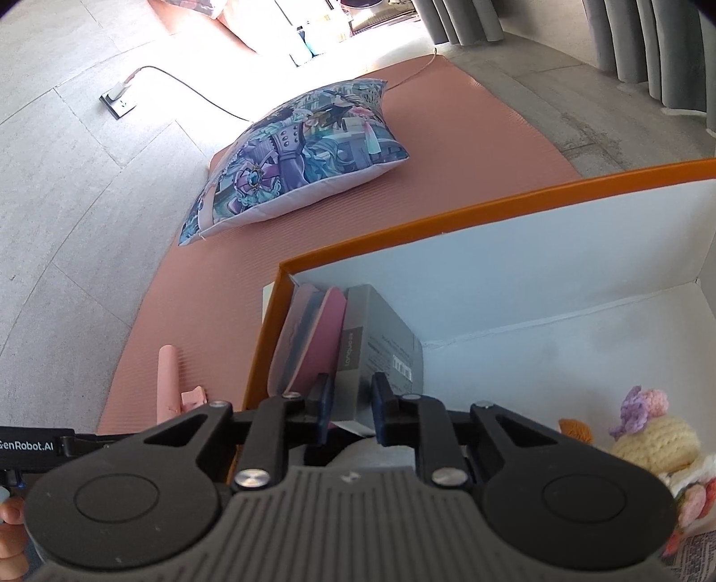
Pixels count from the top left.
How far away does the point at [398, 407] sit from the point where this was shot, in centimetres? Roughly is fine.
about 10 centimetres
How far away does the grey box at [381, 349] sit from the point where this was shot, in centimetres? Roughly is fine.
about 16 centimetres
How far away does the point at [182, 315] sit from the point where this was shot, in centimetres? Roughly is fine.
about 47 centimetres
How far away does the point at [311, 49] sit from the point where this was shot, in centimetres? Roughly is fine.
about 197 centimetres
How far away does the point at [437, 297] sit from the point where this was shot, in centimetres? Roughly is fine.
about 20 centimetres
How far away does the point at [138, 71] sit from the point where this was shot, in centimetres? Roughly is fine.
about 55 centimetres
